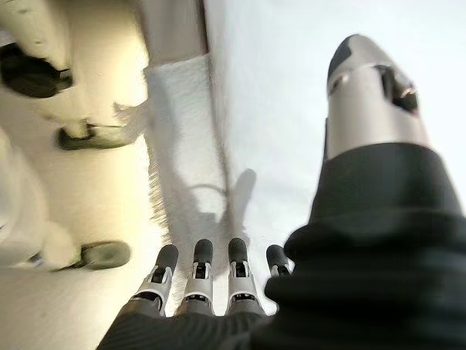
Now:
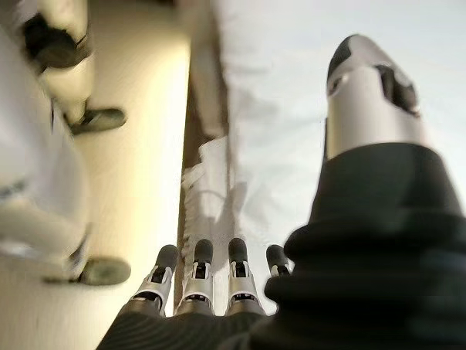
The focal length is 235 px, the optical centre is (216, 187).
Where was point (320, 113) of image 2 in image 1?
[288, 53]
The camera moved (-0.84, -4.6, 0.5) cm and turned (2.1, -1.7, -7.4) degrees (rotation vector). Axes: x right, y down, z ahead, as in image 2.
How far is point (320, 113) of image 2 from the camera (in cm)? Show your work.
Match in image 1: (288, 53)
Lens distortion: small
With the camera's turn undone = (288, 53) rotated by (-2.1, 1.7, 7.4) degrees = (310, 73)
Shift in y = 73 - 113 = -40 px
Pixels from centre = 73 - 187 = -114 px
Depth = (focal length * move down - pixels from centre * move ahead) / shift = (235 * (-4.6) - (-114) * 0.5) / (-40) = (-1081 - (-57)) / (-40) = -1024 / (-40) = 25.6 cm
